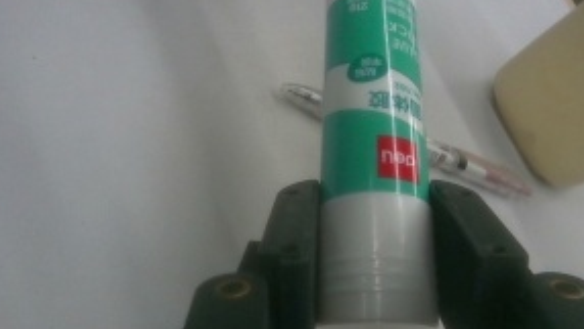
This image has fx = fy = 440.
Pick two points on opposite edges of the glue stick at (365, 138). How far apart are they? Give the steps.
True size ≈ 2.0 cm
Endpoints: (323, 138), (423, 138)
Size in pixels = 423 − 323 = 100 px
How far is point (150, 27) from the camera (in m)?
0.163
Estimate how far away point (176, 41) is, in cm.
16.6
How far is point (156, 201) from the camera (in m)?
0.138
